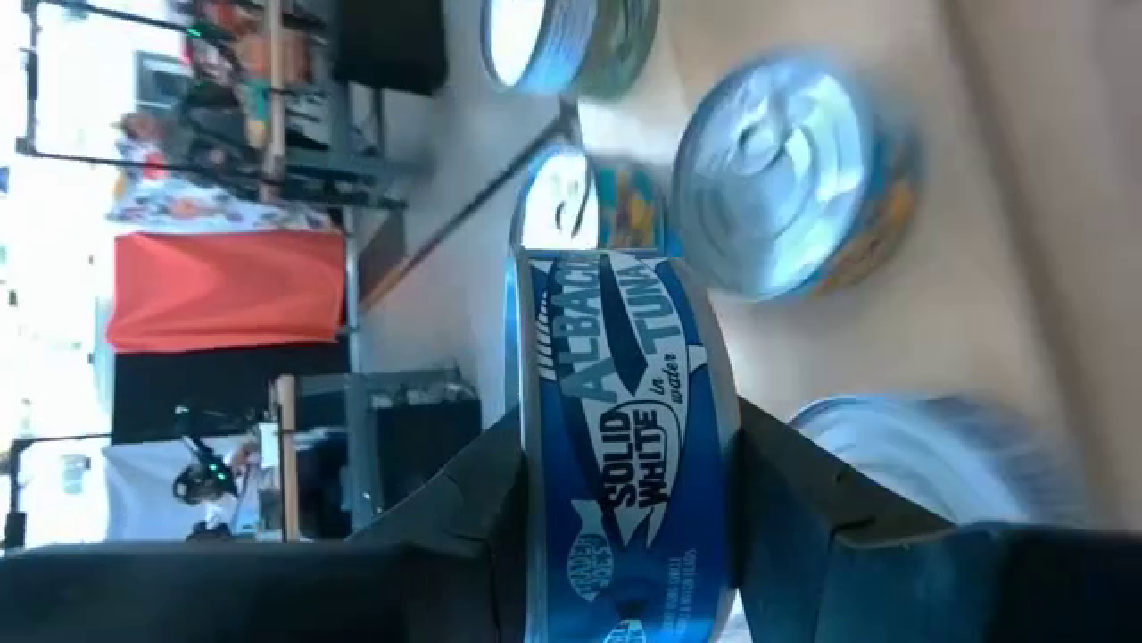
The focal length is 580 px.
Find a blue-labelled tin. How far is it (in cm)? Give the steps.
Position in the image: (628, 399)
Edges: (526, 447), (731, 441)
Span in pixels = √((731 - 526)² + (447 - 441)²) = 205 px
True span ≈ 3.1 cm
Distance from the camera = focal length × true span / span in pixels = 580 × 3.1 / 205 = 8.8 cm
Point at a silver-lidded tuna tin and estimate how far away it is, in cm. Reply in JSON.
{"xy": [798, 163], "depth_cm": 15.7}
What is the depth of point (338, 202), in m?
3.46
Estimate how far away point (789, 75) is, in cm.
15.3
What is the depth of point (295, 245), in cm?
388.6
